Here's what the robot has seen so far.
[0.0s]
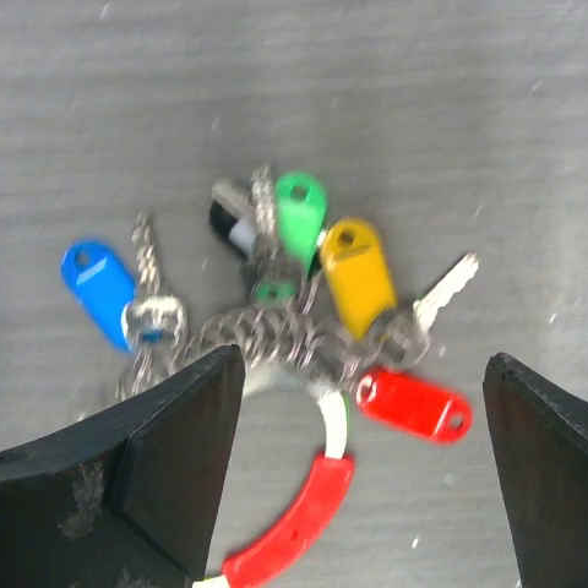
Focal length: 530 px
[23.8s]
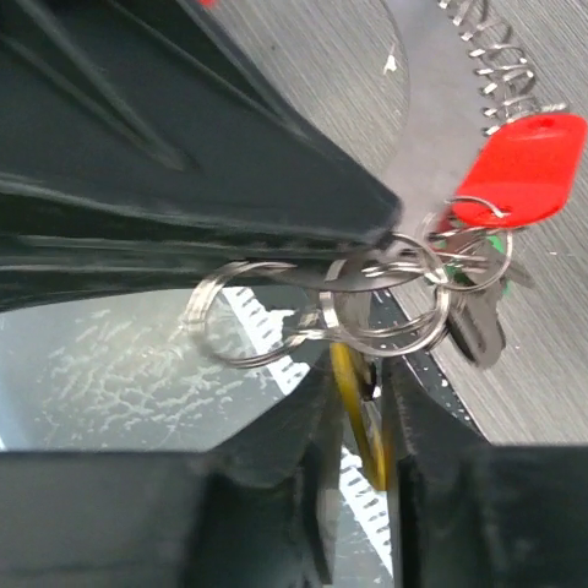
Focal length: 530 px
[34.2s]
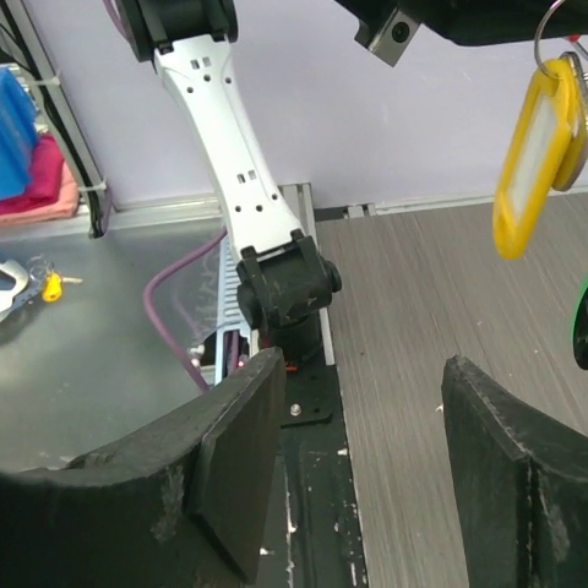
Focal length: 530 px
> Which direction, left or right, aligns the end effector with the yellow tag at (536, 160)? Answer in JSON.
{"answer": "right"}
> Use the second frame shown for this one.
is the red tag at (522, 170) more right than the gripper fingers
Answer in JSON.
{"answer": true}
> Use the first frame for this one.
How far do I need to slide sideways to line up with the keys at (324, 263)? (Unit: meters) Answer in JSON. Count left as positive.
{"left_m": 0.014}
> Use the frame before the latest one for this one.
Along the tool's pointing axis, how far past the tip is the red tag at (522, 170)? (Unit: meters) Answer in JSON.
{"answer_m": 0.011}
